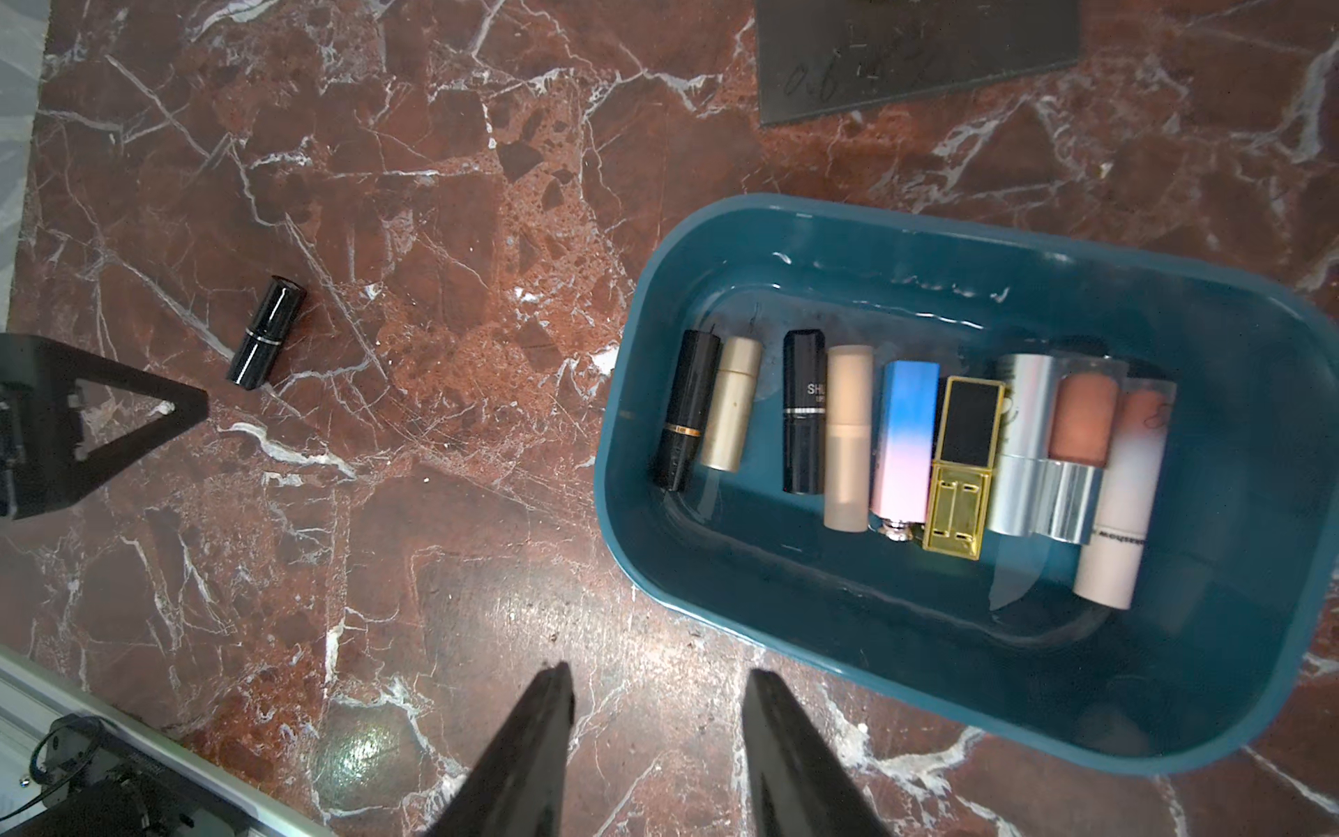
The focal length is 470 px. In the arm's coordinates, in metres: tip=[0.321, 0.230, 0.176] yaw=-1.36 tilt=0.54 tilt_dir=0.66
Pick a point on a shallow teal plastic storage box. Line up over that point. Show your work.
Shallow teal plastic storage box: pixel (623, 448)
Going straight down, the gripper lands at: (734, 527)
Error right in the image ≈ -0.046 m
Error up in the image ≈ 0.040 m
Image right, in the arm's axes = (cos(yaw), sin(yaw)) = (cos(-1.36), sin(-1.36)) = (0.209, -0.978)
Image up, in the arm's axes = (-sin(yaw), cos(yaw)) = (0.978, 0.209)
Move = error right × image right + error up × image up = -0.046 × (0.209, -0.978) + 0.040 × (0.978, 0.209) = (0.030, 0.053) m
New position = tip + move = (0.321, 0.230) + (0.030, 0.053) = (0.351, 0.283) m
Length of the move = √(0.030² + 0.053²) = 0.061 m
Lined up already (within 0.02 m)? 0.061 ≥ 0.02, so no
